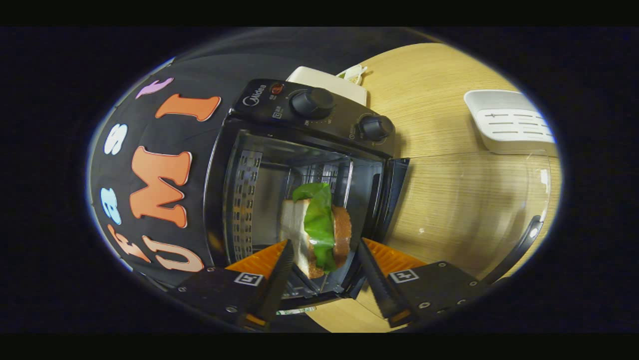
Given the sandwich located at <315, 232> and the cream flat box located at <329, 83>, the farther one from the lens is the cream flat box.
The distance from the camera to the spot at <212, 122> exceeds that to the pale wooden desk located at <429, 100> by 31.5 centimetres.
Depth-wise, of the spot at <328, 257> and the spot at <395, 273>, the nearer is the spot at <395, 273>.
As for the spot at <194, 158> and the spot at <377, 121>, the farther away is the spot at <194, 158>.
